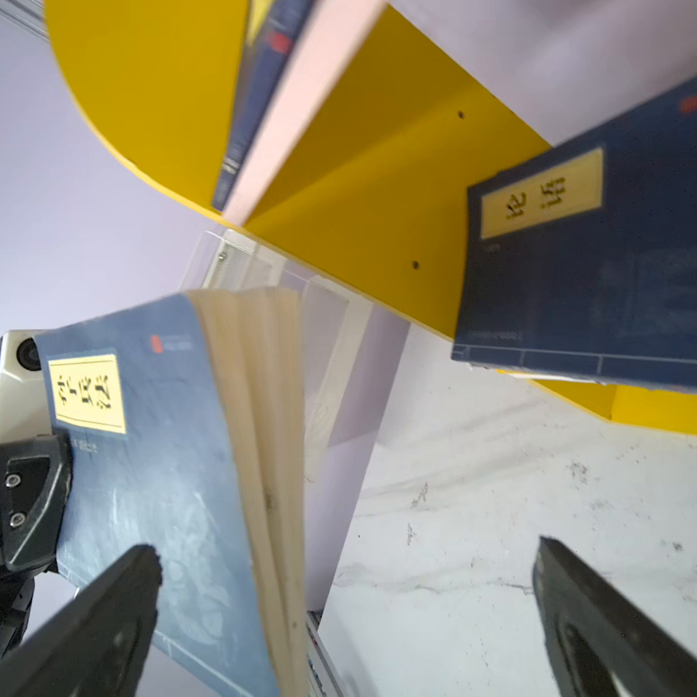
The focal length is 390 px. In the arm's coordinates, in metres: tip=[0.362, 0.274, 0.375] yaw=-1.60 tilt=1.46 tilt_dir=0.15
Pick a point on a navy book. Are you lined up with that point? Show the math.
Navy book: at (635, 272)
Where the gripper would land if lowered vertically: right of the image
Gap right in the image ≈ 0.078 m (measured parallel to the ground, though from here the point appears left of the landing spot)
Gap up in the image ≈ 0.127 m
Image right, in the arm's axes = (cos(yaw), sin(yaw)) = (cos(-1.60), sin(-1.60)) = (-0.029, -1.000)
Image up, in the arm's axes = (-sin(yaw), cos(yaw)) = (1.000, -0.029)
Move = gap right · image right + gap up · image up = 0.078 · (-0.029, -1.000) + 0.127 · (1.000, -0.029) = (0.125, -0.082) m
New position = tip + move = (0.362, 0.274) + (0.125, -0.082) = (0.487, 0.192) m
Distance to move = √(0.125² + (-0.082)²) = 0.149 m
Lined up (within 0.02 m)? 0.149 ≥ 0.02, so no
